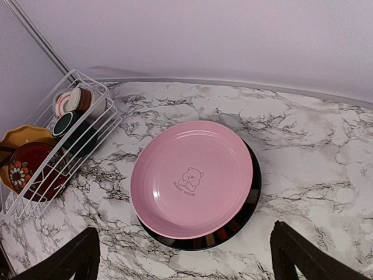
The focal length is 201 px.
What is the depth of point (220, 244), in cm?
27.7
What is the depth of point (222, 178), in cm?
29.9
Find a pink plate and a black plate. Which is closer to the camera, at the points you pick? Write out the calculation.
Pink plate: at (192, 175), depth ≈ 32.1 cm
Black plate: at (233, 224), depth ≈ 26.4 cm
Compare the depths: 26.4 < 32.1
Closer: black plate
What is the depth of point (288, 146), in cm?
32.4
